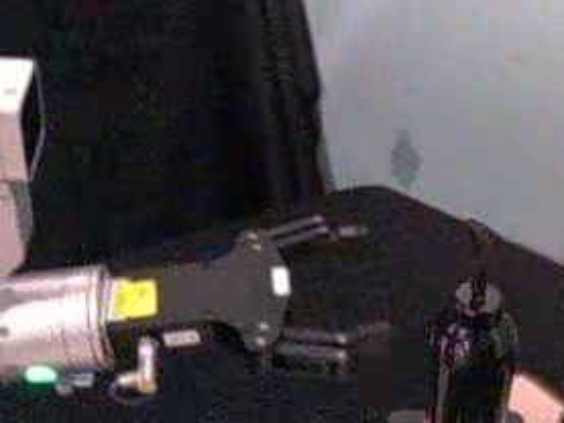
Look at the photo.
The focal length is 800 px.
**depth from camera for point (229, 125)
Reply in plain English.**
Point (229, 125) appears at a camera distance of 42.8 inches.

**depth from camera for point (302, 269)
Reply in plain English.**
Point (302, 269) appears at a camera distance of 31.4 inches.

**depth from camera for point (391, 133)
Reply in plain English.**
Point (391, 133) appears at a camera distance of 36.7 inches.

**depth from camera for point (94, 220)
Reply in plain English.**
Point (94, 220) appears at a camera distance of 40.8 inches.

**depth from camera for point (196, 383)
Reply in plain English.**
Point (196, 383) appears at a camera distance of 25.2 inches.

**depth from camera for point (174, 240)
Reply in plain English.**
Point (174, 240) appears at a camera distance of 37.1 inches.

